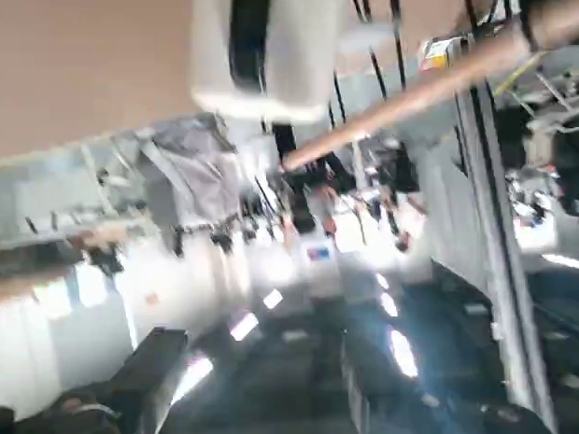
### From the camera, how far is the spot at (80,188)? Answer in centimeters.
The camera is 255.4 cm from the spot at (80,188).

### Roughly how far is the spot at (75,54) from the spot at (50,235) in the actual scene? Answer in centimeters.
They're about 241.9 cm apart.

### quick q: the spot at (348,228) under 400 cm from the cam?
No

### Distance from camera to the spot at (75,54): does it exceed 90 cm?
No

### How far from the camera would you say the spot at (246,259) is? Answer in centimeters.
It's 780.5 cm away.

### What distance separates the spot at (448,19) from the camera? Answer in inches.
The depth is 18.4 in.

